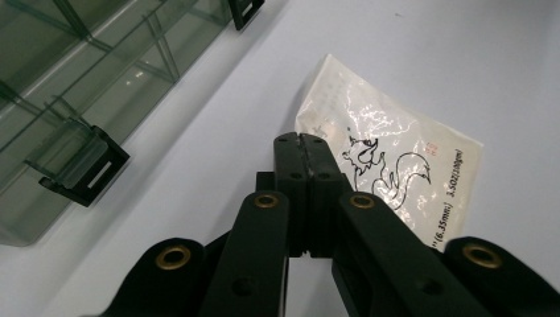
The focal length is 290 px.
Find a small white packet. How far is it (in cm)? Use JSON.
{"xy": [407, 160], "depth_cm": 13.4}
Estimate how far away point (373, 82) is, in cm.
15.5
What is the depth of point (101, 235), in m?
0.116
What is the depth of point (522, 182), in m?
0.132
